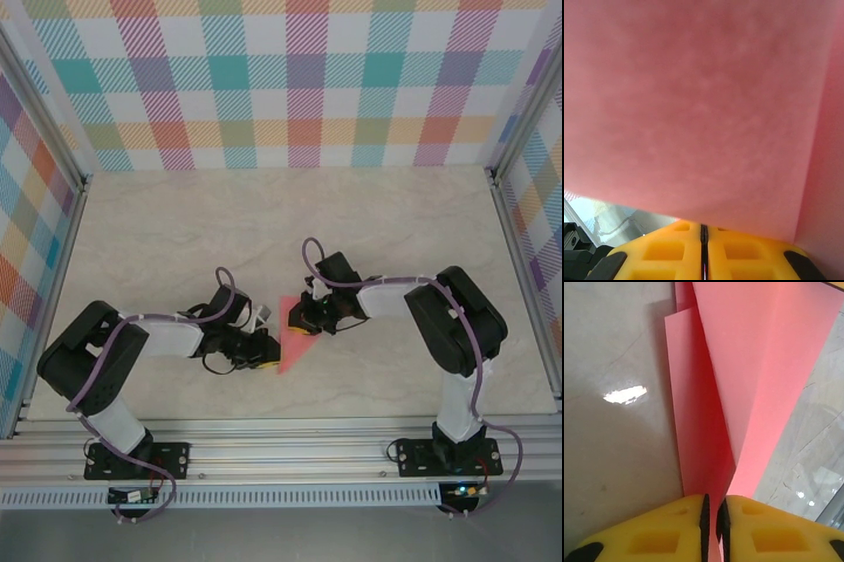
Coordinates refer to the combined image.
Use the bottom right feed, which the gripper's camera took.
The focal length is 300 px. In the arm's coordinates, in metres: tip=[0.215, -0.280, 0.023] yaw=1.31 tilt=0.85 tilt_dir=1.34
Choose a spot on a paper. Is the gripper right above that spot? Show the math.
Paper: pixel (732, 366)
Where the gripper would land: (696, 498)
Gap right in the image ~ 0.016 m
Gap up in the image ~ 0.042 m
Image right, in the arm's axes = (cos(yaw), sin(yaw)) = (cos(1.31), sin(1.31)) = (0.258, 0.966)
Image up, in the arm's axes = (-sin(yaw), cos(yaw)) = (-0.966, 0.258)
Move = gap right * image right + gap up * image up = 0.016 * (0.258, 0.966) + 0.042 * (-0.966, 0.258) = (-0.036, 0.026) m
Goal = tip + move = (0.215, -0.280) + (-0.036, 0.026) = (0.179, -0.254) m
Distance to move = sqrt((-0.036)**2 + 0.026**2) = 0.044 m
Lined up (within 0.02 m)? 0.044 >= 0.02, so no
